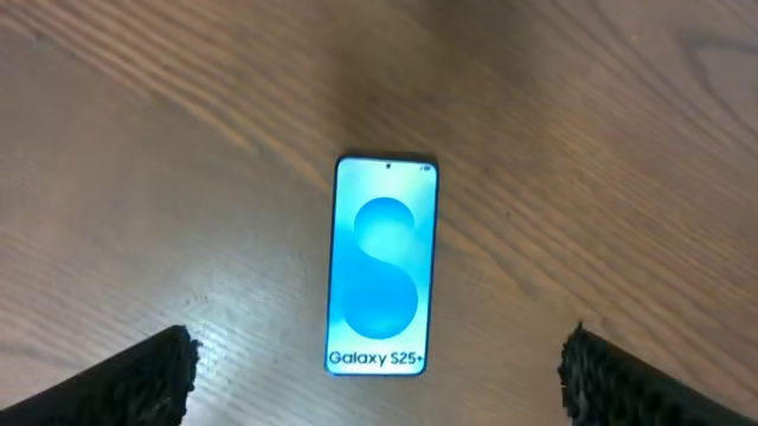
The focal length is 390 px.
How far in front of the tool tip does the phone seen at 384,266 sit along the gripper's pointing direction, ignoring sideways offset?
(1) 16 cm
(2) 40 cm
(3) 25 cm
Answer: 1
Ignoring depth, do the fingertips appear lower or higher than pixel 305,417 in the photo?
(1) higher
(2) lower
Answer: 1
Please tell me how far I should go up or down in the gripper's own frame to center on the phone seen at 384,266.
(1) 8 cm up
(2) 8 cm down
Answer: 2
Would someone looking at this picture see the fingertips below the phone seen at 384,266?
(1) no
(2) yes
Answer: 2
